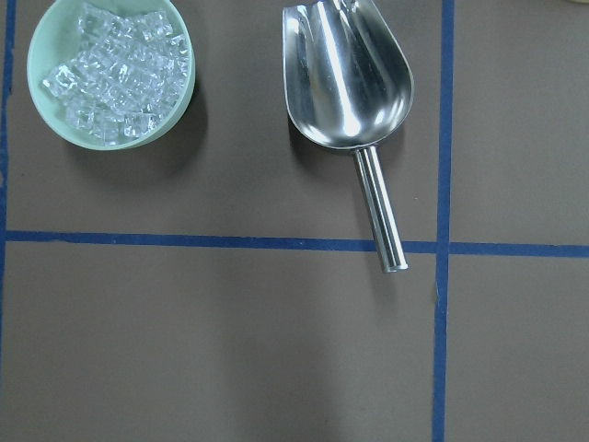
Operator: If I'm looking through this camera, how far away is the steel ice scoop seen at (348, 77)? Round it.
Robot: 0.34 m
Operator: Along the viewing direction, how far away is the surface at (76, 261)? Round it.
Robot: 0.39 m
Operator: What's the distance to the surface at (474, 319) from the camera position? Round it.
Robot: 0.35 m
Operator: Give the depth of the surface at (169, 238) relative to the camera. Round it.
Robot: 0.38 m
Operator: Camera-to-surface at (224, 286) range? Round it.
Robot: 0.37 m
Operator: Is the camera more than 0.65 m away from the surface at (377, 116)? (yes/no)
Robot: No
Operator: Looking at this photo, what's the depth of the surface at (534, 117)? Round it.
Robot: 0.35 m
